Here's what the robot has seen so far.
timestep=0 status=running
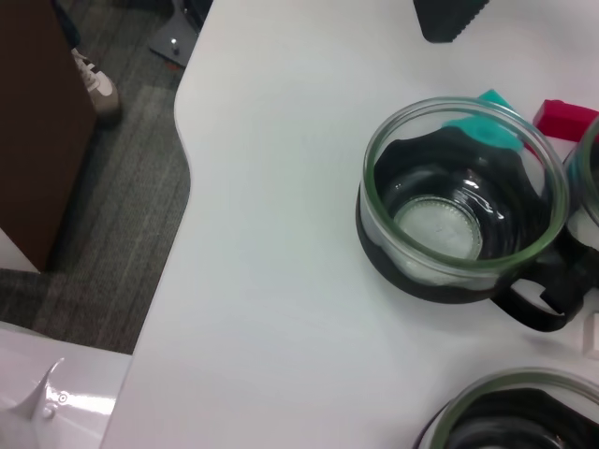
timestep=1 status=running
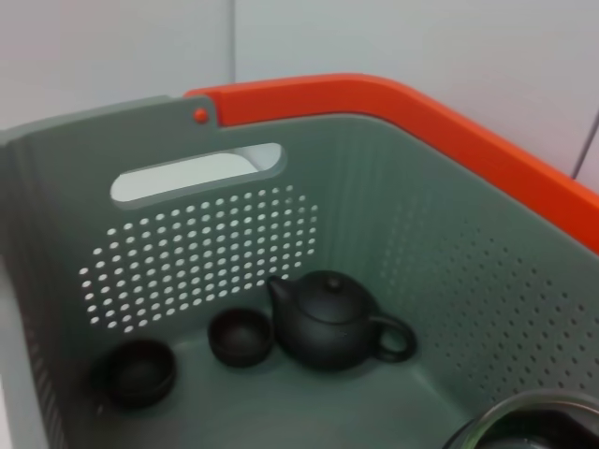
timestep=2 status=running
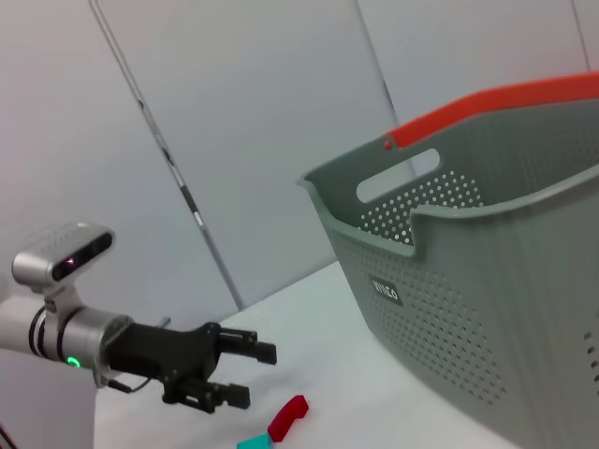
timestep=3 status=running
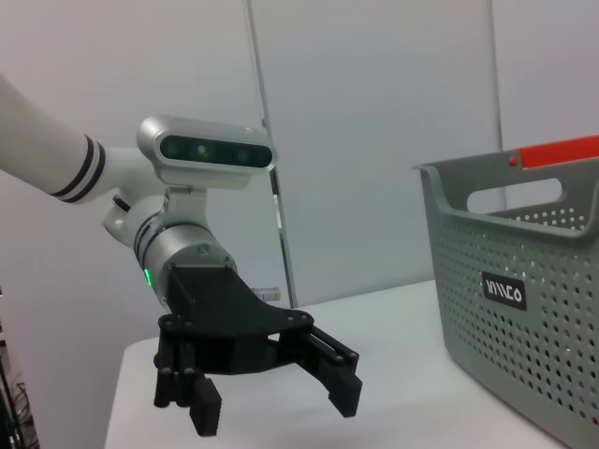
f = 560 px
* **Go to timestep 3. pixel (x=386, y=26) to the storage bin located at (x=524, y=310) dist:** 54 centimetres
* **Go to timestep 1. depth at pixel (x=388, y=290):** 43 centimetres
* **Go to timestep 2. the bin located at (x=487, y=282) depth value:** 34 centimetres
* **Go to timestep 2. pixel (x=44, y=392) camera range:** 85 centimetres
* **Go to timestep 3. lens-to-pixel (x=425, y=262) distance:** 89 centimetres
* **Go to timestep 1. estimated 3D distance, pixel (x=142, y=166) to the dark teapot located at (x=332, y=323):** 17 centimetres
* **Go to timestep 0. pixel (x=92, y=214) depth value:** 94 centimetres
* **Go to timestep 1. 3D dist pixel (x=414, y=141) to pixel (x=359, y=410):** 19 centimetres
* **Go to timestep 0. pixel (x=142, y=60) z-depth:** 108 centimetres
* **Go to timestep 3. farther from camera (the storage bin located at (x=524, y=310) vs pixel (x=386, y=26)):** pixel (x=386, y=26)
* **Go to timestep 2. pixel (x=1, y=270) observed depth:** 80 centimetres
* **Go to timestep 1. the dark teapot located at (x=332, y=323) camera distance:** 40 centimetres
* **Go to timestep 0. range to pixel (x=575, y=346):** 23 centimetres
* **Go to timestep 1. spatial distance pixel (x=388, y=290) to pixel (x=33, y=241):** 25 centimetres
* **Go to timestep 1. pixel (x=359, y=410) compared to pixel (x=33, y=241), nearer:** pixel (x=33, y=241)
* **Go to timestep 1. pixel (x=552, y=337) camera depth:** 31 centimetres
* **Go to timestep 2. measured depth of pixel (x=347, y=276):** 60 centimetres
